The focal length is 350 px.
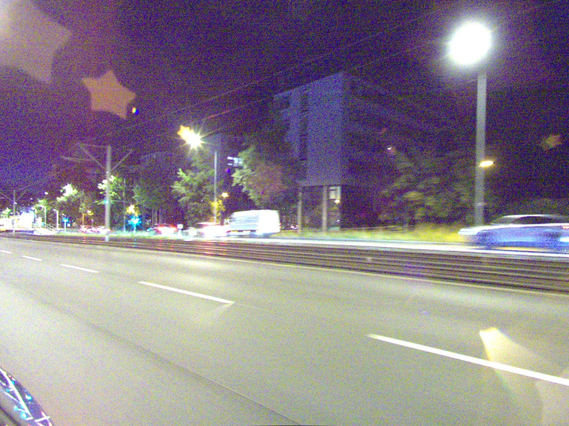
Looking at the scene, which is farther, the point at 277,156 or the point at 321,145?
the point at 321,145

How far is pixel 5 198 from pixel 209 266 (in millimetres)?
65384

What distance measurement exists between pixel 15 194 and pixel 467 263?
71.0m

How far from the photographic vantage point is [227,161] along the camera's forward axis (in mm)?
69098

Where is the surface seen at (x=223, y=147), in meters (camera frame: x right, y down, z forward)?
(-11.66, -12.25, 68.08)

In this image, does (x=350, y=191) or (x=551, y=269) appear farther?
(x=350, y=191)

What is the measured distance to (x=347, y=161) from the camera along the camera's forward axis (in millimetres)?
45832

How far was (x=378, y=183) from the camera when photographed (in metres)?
50.3

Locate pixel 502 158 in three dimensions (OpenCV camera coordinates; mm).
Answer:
(33518, -8139, 53448)

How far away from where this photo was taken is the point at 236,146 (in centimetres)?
7003

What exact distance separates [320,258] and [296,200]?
26.8m

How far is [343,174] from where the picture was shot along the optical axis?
149 feet

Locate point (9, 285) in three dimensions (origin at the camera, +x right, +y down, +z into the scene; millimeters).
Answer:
(-6392, 1647, 8455)

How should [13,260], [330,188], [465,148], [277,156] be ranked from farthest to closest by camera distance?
[330,188]
[277,156]
[465,148]
[13,260]

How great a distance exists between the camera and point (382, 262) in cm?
1027

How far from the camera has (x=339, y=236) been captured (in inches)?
1192

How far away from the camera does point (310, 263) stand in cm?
1016

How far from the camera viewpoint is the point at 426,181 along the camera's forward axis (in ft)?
105

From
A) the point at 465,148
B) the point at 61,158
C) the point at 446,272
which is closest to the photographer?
the point at 446,272

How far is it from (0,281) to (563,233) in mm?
19360

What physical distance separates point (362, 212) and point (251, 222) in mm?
19870

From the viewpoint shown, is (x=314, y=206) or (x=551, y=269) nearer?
(x=551, y=269)

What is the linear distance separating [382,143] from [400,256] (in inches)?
1650
